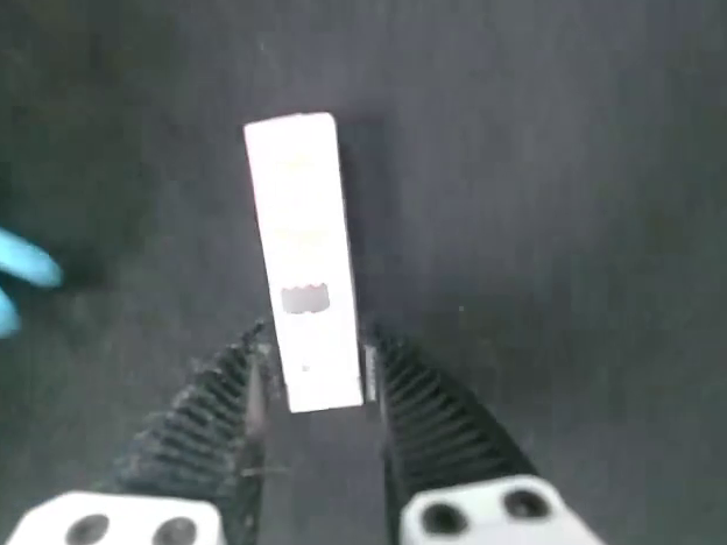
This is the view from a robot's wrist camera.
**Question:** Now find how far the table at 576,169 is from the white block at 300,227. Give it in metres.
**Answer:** Roughly 0.067 m in a straight line.

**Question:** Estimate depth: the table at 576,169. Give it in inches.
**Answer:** 5.0 in from the camera.

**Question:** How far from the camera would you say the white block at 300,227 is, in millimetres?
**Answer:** 121 mm, roughly.

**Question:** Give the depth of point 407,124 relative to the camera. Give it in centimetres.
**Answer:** About 12.4 cm from the camera.

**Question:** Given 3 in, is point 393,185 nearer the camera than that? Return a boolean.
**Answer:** False

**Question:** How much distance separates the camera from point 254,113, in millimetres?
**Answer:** Close to 123 mm.

